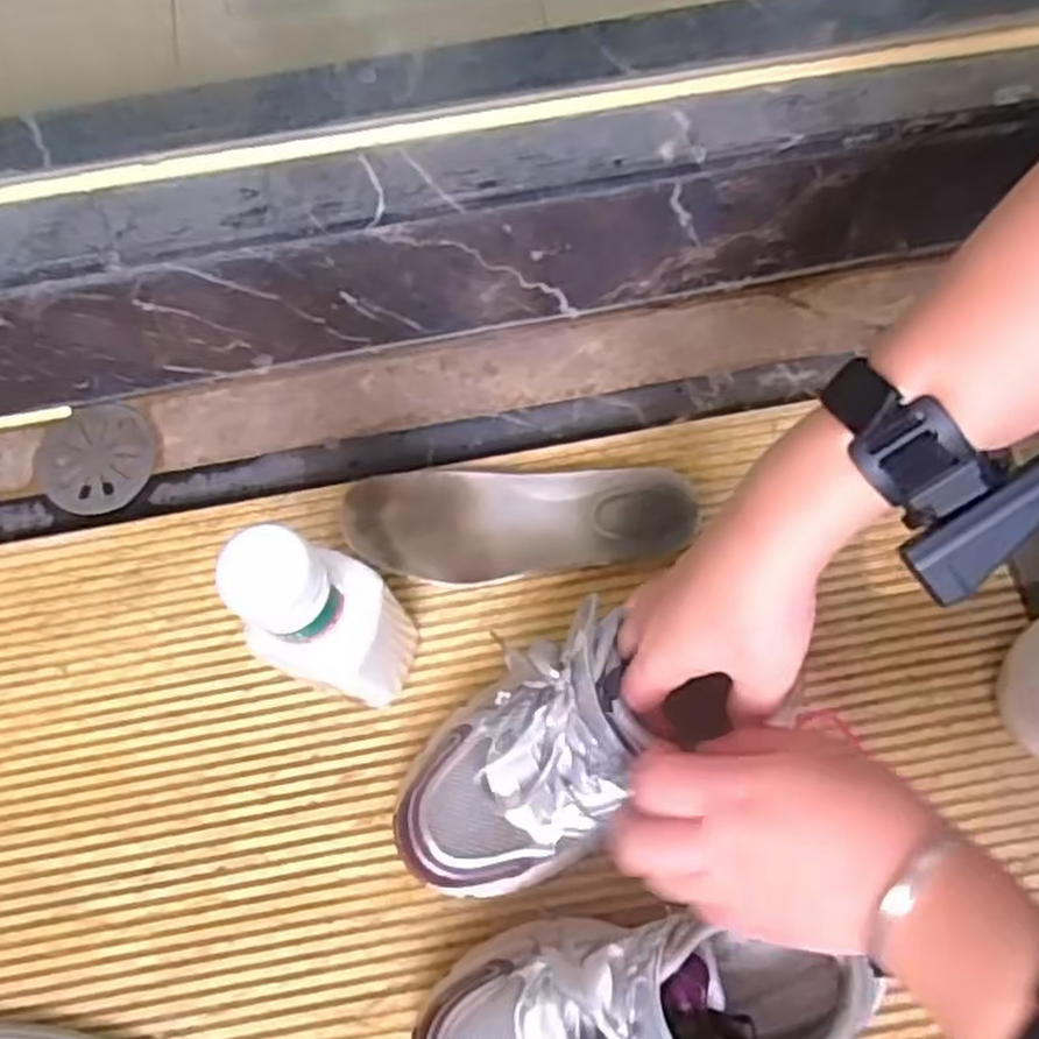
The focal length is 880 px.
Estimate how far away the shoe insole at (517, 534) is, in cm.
55.5
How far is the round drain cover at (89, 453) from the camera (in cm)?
59.9
